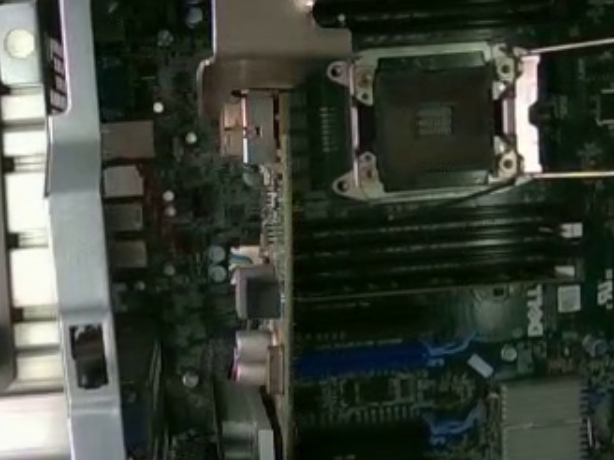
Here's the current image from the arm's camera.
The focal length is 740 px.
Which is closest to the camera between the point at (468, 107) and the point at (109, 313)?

The point at (109, 313)

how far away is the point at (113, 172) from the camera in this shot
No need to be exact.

About 0.33 m

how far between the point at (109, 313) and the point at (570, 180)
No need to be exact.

About 0.26 m

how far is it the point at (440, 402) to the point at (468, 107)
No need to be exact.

About 0.15 m

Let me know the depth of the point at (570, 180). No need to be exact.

About 0.39 m

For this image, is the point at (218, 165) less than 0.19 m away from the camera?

Nope

